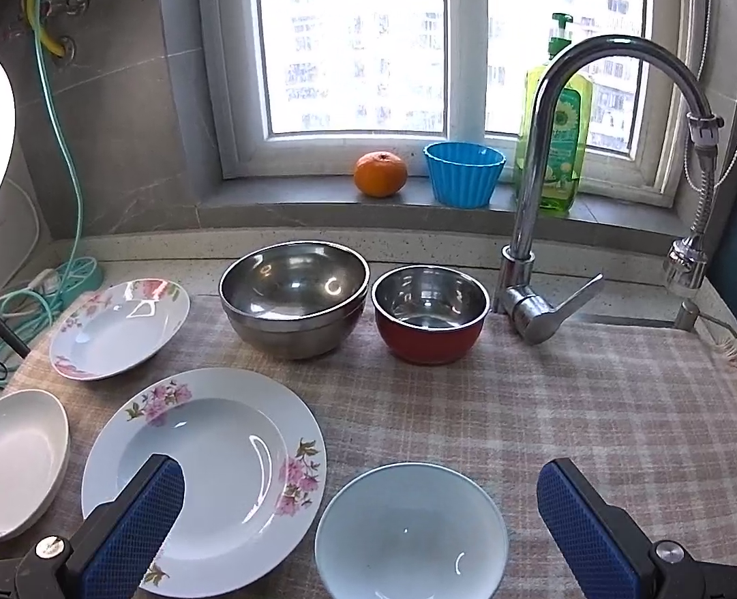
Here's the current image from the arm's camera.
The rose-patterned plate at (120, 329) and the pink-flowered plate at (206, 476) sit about 256 millimetres from each other.
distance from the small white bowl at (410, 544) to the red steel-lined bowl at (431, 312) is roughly 246 millimetres
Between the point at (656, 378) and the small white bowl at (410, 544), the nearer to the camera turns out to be the small white bowl at (410, 544).
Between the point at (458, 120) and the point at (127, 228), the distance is 573 millimetres.
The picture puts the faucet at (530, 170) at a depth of 366 millimetres.
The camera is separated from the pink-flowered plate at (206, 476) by 294 millimetres.
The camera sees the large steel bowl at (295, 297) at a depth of 433 millimetres.
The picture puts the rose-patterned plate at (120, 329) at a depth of 450 millimetres.
